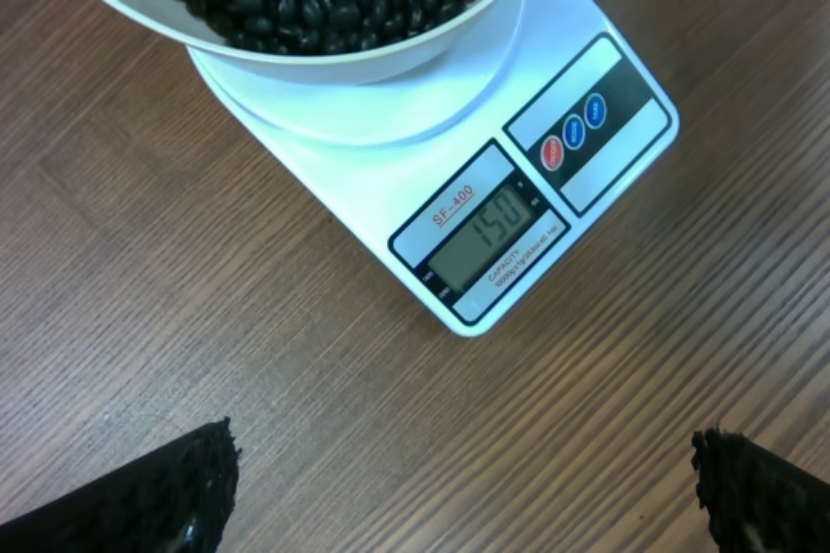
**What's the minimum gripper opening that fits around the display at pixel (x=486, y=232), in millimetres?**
20 millimetres

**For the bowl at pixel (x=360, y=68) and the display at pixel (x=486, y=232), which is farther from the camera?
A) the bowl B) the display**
B

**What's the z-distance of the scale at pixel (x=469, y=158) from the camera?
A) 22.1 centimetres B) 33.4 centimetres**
A

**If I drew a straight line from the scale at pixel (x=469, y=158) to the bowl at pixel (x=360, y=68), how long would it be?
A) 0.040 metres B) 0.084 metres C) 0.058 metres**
B

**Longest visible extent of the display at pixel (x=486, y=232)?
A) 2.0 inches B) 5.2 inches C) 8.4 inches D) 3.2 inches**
A

